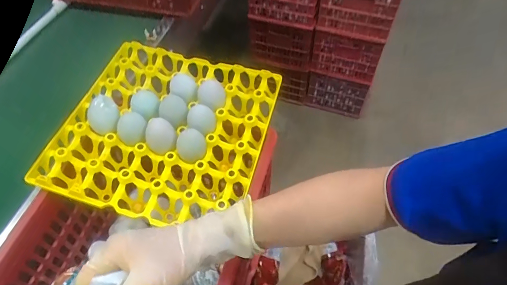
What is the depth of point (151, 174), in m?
0.51
